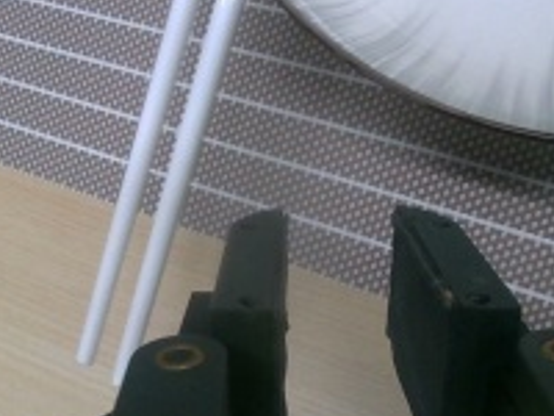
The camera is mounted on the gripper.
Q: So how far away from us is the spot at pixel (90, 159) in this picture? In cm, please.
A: The spot at pixel (90, 159) sits about 17.8 cm away.
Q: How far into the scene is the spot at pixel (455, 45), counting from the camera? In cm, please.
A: The camera is 13.2 cm from the spot at pixel (455, 45).
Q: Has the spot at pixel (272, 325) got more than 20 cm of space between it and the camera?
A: No
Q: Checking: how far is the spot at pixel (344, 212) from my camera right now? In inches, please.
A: The spot at pixel (344, 212) sits about 6.2 in away.
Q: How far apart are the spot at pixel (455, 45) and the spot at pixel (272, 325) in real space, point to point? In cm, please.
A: About 8.7 cm, straight-line.
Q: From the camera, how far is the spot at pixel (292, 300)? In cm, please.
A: The depth is 16.1 cm.
